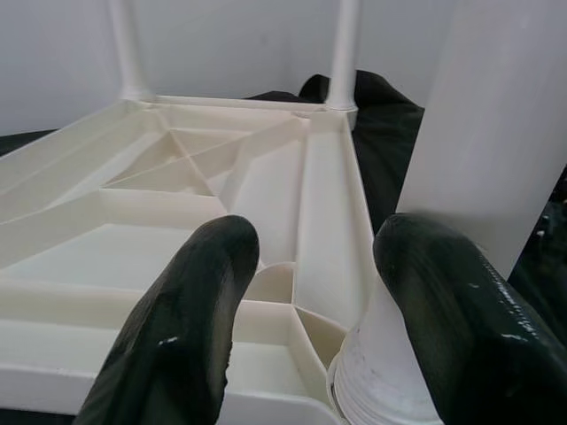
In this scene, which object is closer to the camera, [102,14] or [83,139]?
[83,139]

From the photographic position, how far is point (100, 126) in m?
0.371

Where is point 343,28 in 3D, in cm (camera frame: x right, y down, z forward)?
(6.8, -23.2, 45.1)

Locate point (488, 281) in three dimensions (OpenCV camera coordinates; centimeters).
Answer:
(3.6, 1.2, 6.5)

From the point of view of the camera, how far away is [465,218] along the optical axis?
8.7 cm

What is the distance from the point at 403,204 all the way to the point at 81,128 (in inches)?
13.44

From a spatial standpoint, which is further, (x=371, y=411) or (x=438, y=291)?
(x=371, y=411)

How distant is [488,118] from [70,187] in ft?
0.976

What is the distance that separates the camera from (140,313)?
0.062 metres

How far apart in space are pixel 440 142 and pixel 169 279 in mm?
68

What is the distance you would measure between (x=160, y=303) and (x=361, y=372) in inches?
2.87

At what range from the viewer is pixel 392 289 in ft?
0.293

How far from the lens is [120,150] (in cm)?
36.1

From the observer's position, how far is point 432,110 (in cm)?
8.6

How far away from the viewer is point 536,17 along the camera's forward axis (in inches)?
2.68

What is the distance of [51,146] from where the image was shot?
0.294m

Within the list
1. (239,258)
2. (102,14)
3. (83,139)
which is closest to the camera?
(239,258)

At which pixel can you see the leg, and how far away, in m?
(496,132), 0.078 m
